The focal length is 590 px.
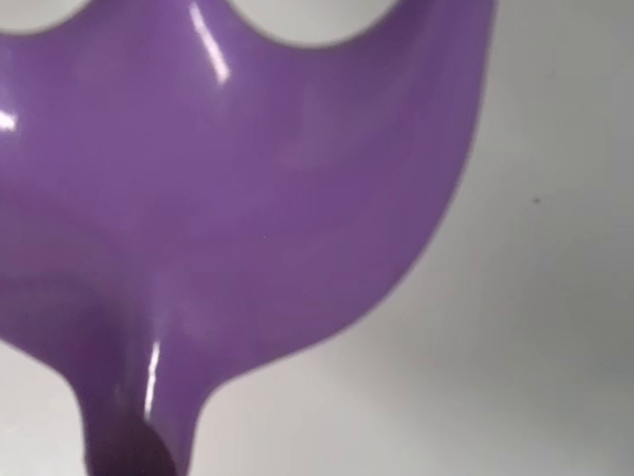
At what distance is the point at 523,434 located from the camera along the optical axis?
0.604ft

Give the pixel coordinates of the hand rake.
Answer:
[165,178]

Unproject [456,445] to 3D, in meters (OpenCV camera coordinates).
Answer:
(0.036, 0.054, 0.182)

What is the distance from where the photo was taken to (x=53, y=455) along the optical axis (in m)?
0.171

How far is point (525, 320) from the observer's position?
18.6cm

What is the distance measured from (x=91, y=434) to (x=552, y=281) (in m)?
0.150

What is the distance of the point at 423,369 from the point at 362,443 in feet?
0.084

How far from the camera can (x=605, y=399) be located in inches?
7.34

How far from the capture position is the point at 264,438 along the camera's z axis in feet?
0.579

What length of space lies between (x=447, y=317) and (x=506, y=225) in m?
0.027

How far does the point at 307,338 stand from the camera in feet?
0.253

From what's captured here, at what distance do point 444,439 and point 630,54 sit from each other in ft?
0.340

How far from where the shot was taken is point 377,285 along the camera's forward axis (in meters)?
0.078

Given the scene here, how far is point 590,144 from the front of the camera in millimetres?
189

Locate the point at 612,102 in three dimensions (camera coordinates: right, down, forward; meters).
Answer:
(0.070, -0.031, 0.189)
